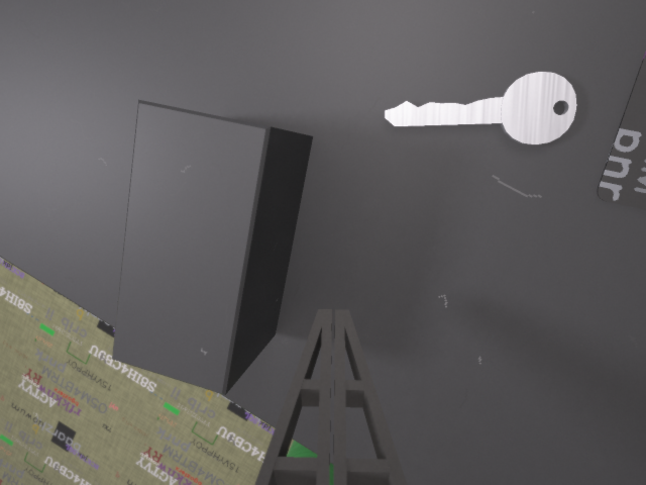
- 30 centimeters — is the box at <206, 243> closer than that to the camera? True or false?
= true
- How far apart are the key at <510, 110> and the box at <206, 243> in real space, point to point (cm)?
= 9.3
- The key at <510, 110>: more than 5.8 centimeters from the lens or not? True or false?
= true
